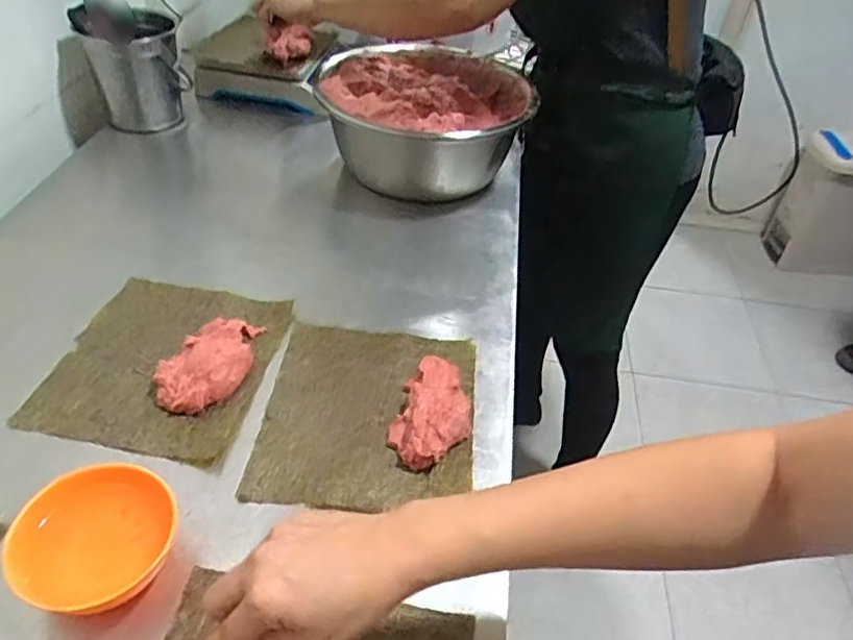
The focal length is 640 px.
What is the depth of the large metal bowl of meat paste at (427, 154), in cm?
88.1
